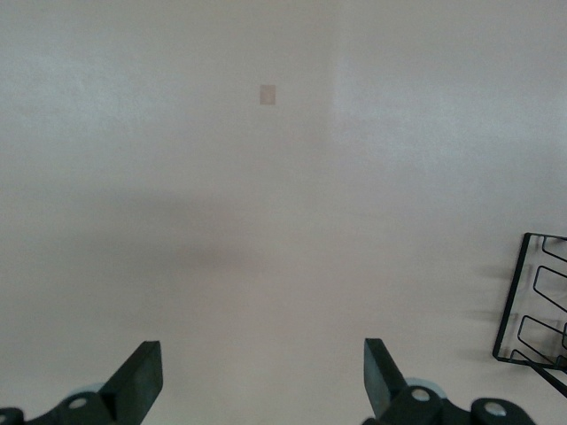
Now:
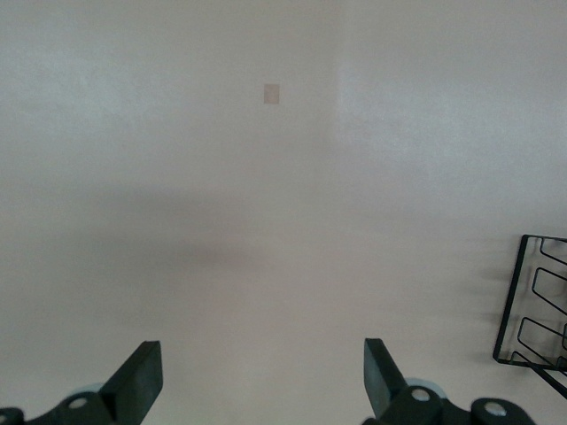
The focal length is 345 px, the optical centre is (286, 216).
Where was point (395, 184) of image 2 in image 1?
[392, 183]
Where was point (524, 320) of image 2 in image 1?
[525, 318]
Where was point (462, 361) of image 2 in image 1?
[461, 360]
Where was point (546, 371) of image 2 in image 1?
[546, 370]
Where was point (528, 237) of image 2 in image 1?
[530, 235]
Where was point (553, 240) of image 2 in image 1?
[554, 238]
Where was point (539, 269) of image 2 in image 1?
[540, 267]
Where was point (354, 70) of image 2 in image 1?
[350, 69]
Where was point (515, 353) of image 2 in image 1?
[515, 351]
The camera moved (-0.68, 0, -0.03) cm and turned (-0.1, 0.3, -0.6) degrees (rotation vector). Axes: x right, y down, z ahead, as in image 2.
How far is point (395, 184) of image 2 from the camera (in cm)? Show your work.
In image 1: (392, 183)
Lens distortion: small
Corrected for the turn = (392, 183) rotated by (0.1, -0.3, 0.6) degrees = (390, 184)
Shift in x = 390 − 395 = -5 px, too small to triangulate
Depth by eye ≈ 55.1 cm
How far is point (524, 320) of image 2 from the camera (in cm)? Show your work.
In image 1: (525, 318)
Lens distortion: small
Corrected for the turn = (525, 318) rotated by (0.1, -0.3, 0.6) degrees = (521, 319)
Shift in x = 521 − 524 = -3 px, too small to triangulate
Depth by eye ≈ 57.9 cm
